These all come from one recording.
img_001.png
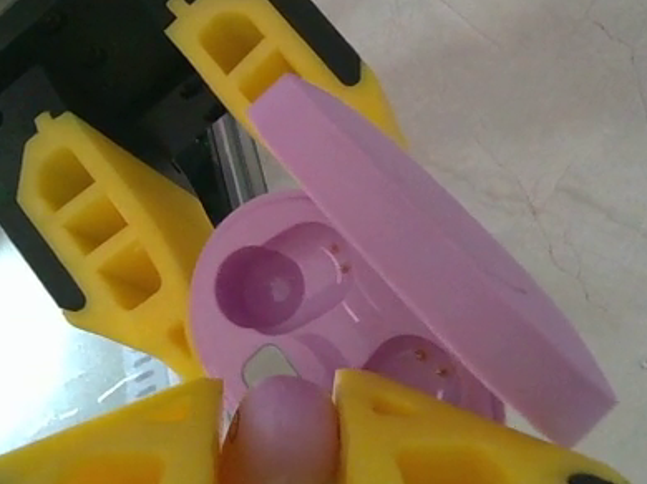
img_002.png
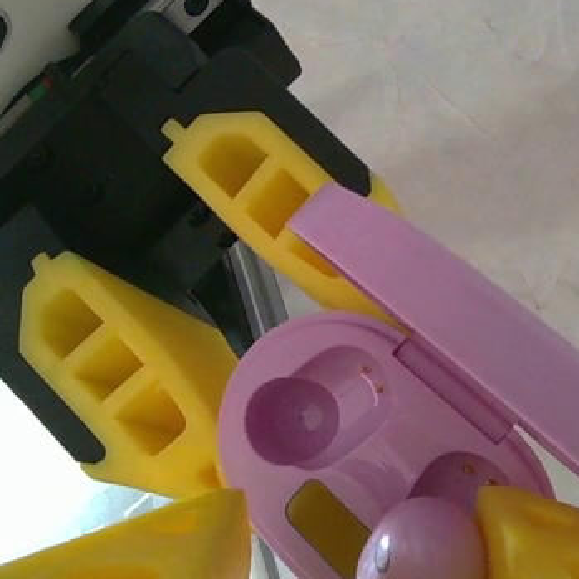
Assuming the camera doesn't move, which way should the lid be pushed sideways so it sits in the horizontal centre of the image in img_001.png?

left

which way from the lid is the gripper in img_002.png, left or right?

left

